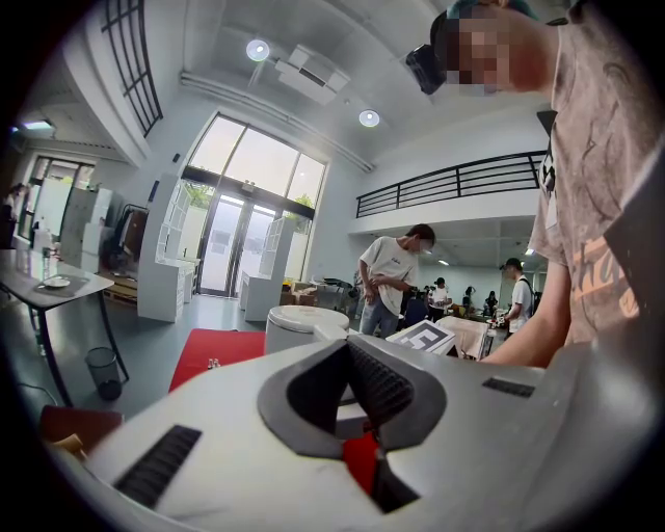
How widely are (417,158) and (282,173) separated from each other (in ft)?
11.715

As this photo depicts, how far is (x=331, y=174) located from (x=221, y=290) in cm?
429.6

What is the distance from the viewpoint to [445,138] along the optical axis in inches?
108.10

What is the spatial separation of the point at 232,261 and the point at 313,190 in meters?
2.879

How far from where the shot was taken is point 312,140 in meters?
3.777

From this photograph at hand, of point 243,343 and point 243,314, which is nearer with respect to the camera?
point 243,343

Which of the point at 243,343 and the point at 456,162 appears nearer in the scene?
the point at 243,343

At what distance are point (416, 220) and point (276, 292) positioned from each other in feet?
10.353

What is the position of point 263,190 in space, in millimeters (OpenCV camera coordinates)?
(-1837, -1788, 3462)

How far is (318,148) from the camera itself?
154.86 inches

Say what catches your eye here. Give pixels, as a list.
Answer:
- kettle [301, 324]

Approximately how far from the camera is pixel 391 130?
3730 mm

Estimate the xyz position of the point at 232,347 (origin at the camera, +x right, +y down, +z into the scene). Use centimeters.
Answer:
(-37.8, 30.5, 45.9)

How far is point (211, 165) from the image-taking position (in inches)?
103.32

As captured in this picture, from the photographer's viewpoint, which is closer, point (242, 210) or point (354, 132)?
point (242, 210)

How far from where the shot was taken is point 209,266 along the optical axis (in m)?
2.948

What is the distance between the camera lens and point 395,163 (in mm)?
3918

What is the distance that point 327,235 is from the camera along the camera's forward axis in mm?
4329
